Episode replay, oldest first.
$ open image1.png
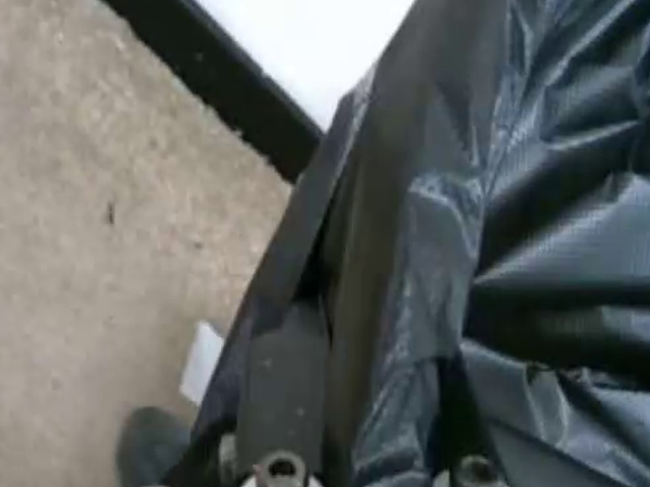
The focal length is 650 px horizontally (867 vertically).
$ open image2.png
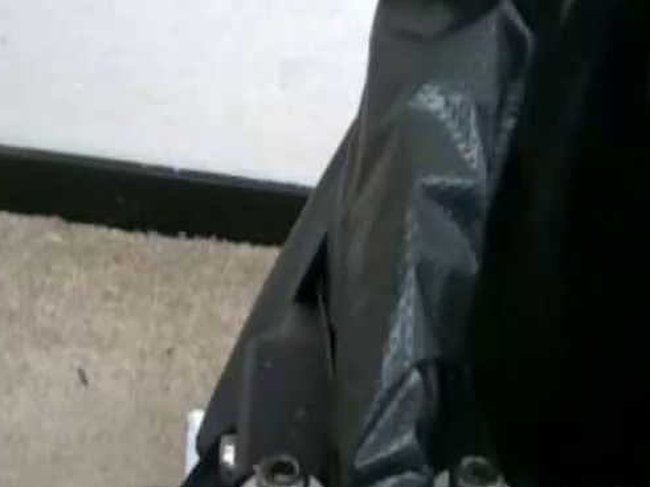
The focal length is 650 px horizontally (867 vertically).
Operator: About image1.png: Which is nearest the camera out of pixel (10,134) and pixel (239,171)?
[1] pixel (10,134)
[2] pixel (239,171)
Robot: 1
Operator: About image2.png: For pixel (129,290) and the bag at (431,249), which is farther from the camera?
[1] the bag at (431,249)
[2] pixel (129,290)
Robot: 2
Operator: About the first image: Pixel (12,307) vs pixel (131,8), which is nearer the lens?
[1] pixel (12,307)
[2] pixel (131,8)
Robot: 1
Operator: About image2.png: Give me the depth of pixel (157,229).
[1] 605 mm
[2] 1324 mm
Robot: 1
